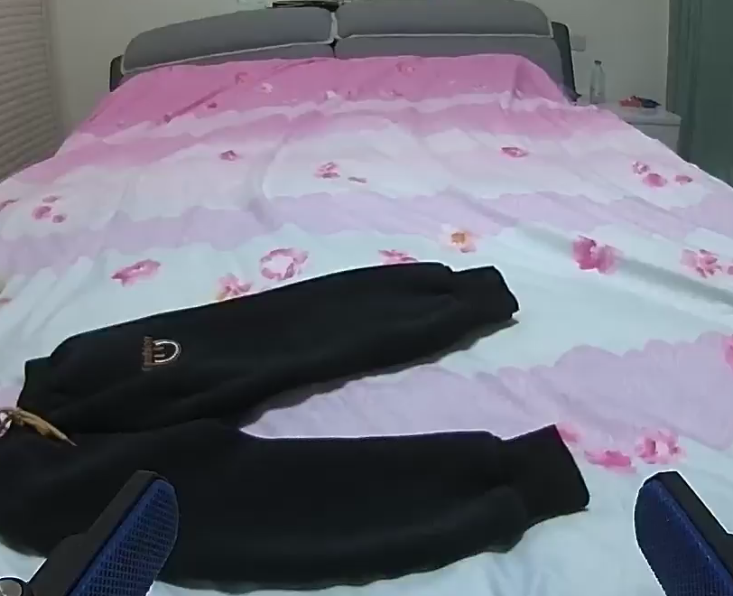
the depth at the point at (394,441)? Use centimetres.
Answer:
About 42.3 centimetres.
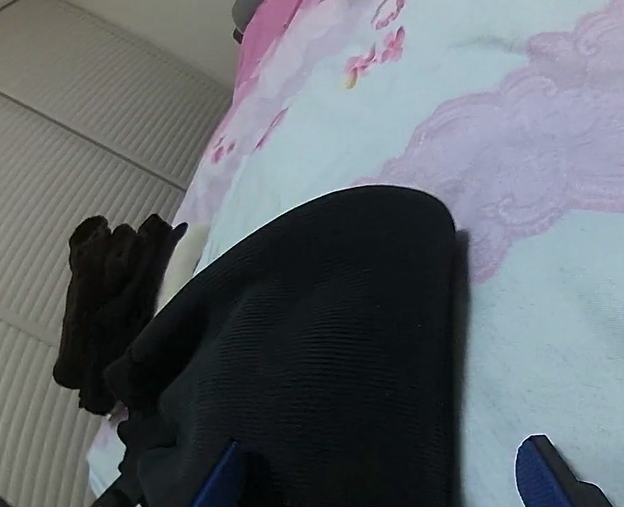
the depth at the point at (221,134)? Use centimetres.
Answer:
About 111.5 centimetres.
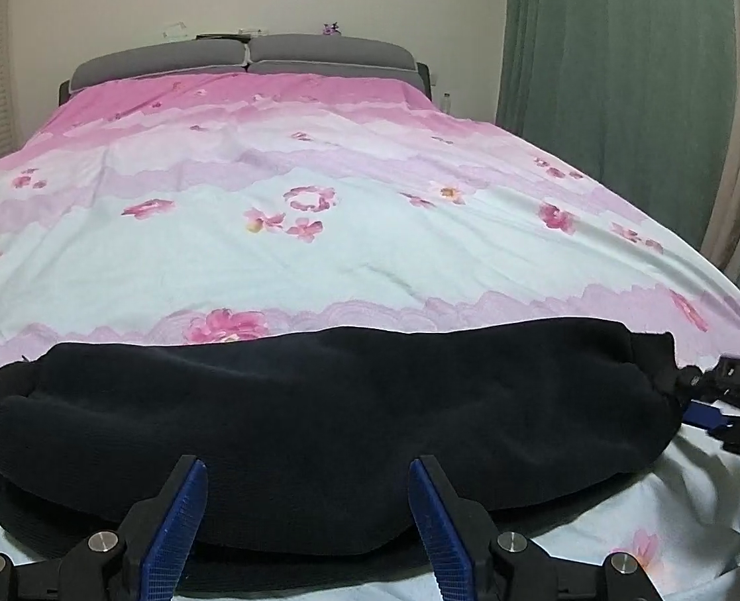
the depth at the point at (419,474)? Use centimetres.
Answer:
About 10.2 centimetres.
